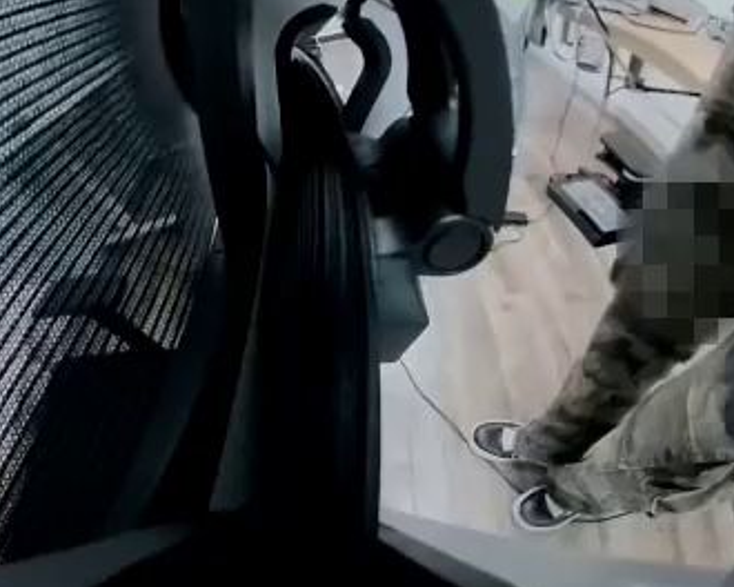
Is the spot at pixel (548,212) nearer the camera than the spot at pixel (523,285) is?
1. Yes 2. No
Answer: 2.
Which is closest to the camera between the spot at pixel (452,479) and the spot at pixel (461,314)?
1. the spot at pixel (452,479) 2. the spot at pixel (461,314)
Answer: 1.
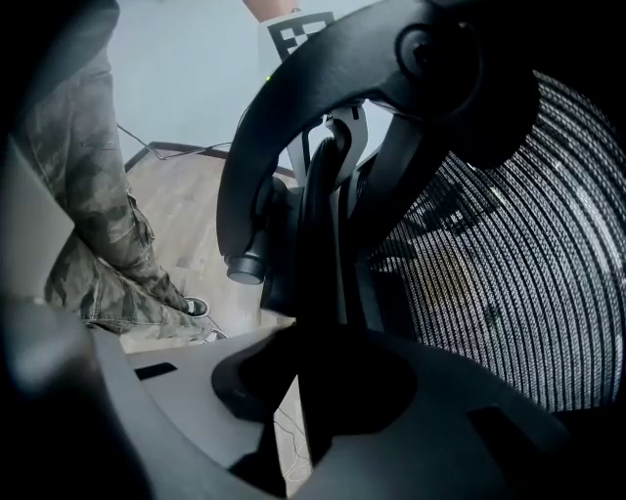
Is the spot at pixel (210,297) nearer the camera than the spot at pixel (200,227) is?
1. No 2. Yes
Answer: 2.
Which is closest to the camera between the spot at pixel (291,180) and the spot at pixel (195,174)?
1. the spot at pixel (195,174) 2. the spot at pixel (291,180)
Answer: 1.
